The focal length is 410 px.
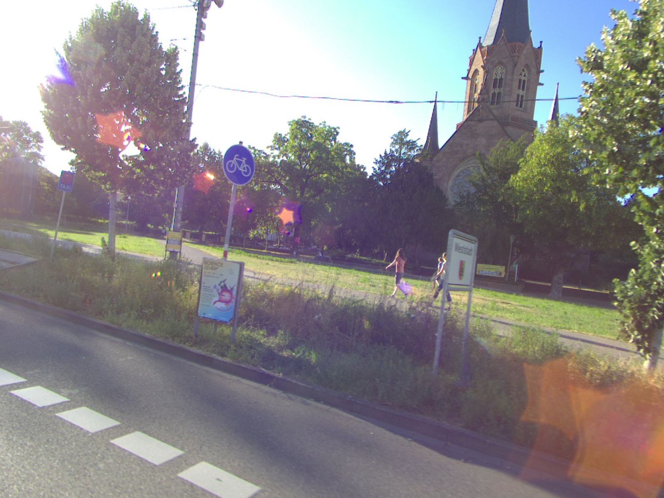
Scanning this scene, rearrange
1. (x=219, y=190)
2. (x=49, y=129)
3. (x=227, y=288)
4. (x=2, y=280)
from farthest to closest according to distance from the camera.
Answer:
(x=219, y=190)
(x=49, y=129)
(x=2, y=280)
(x=227, y=288)

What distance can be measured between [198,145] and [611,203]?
3021cm

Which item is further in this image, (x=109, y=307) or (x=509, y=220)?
(x=509, y=220)

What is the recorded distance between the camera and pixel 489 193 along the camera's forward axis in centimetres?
4034

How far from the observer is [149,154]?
11903 millimetres

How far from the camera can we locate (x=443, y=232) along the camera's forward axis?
144 feet

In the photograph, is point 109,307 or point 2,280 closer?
point 109,307

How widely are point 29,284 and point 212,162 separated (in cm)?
4984

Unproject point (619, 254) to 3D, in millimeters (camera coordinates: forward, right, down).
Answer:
(49280, 34347, 596)

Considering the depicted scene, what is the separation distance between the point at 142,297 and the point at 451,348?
575 centimetres

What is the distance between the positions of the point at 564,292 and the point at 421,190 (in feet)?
56.0

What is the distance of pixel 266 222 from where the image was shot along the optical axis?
49722 millimetres

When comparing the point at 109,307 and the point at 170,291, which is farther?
the point at 170,291

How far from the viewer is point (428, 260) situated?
58.7 m

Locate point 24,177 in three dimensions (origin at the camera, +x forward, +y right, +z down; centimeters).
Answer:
(6096, -4593, -1029)

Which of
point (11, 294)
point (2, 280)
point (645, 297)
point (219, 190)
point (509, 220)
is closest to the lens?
point (645, 297)

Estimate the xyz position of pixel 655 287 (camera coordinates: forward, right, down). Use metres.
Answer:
(6.44, 5.04, 0.58)

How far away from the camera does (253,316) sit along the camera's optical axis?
25.2ft

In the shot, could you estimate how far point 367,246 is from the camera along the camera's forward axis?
4380 cm

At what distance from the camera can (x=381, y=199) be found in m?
42.5

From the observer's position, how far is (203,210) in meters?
56.3

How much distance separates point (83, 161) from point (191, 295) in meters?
7.24

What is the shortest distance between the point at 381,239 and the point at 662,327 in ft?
127
